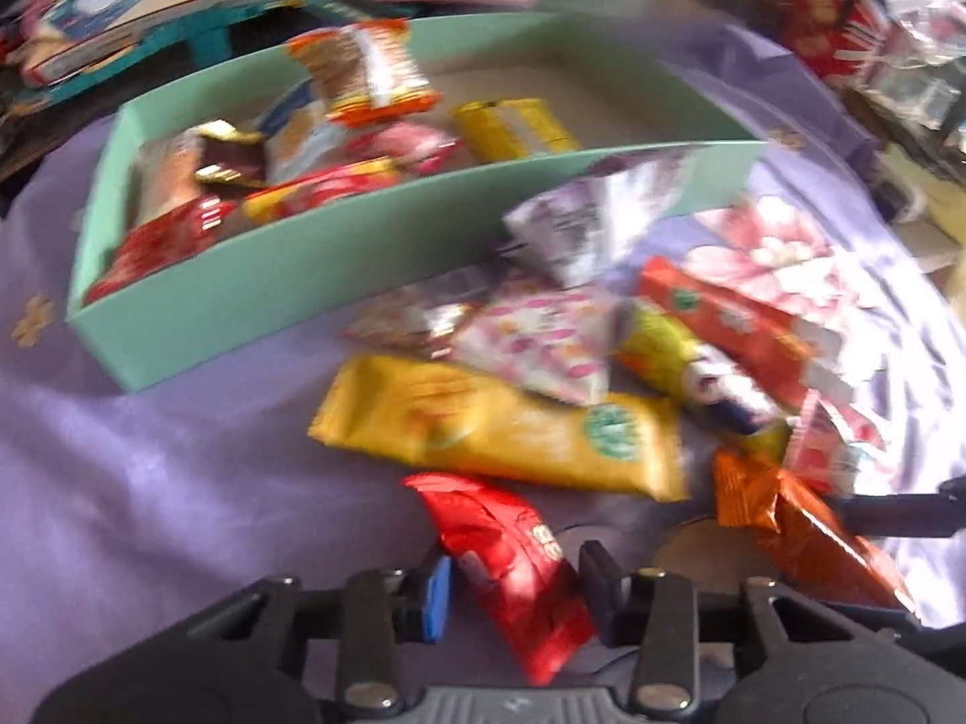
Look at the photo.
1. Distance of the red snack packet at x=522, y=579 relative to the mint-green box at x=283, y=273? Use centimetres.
15.0
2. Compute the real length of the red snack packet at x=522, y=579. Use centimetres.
6.5
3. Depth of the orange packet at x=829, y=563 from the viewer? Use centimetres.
15.8
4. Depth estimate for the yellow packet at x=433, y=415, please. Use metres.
0.178
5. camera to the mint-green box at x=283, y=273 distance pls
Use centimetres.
18.2
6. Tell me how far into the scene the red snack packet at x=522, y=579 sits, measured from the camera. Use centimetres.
13.7
